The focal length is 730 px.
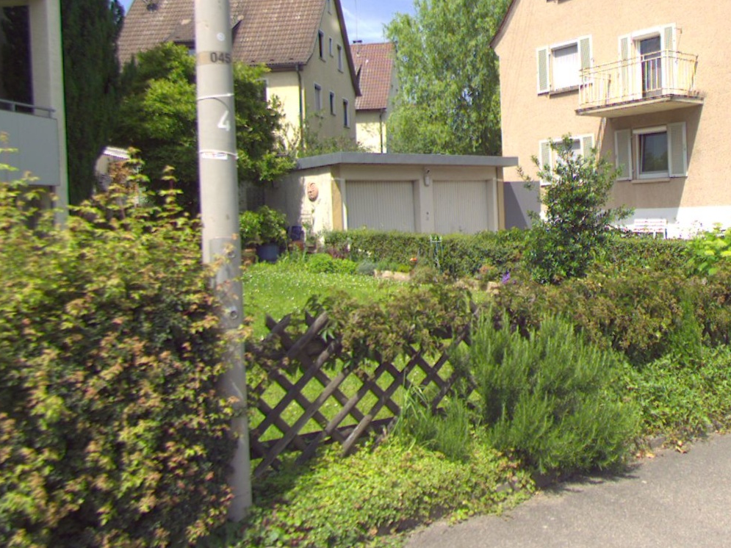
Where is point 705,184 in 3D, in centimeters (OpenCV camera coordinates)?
(842, -213, 1708)

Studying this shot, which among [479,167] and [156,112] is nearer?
[156,112]

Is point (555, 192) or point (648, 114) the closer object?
point (555, 192)

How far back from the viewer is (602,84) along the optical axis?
19.5 meters

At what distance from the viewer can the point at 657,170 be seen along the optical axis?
1841 centimetres

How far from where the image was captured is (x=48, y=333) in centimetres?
867

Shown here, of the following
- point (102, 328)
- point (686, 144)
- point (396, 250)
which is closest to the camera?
point (102, 328)

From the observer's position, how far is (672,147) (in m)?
17.7

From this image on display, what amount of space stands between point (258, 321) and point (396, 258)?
6.42 m

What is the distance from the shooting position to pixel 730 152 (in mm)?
16409

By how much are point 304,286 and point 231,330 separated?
4.15 m

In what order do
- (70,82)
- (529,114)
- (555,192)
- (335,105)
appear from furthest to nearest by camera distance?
(335,105) → (529,114) → (70,82) → (555,192)

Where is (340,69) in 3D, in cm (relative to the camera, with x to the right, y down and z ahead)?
(-128, -1061, 3908)

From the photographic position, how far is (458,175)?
782 inches

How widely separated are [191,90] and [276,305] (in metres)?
8.17

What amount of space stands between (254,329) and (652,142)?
46.5 feet

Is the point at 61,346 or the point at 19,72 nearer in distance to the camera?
the point at 61,346

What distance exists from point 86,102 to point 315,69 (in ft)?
74.3

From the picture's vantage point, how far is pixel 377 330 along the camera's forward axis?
26.0ft

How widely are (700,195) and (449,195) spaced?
6629mm

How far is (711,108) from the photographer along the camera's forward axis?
1673 cm

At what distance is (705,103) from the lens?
16811mm

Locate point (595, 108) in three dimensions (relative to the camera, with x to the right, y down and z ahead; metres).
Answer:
(5.96, -4.11, 18.09)
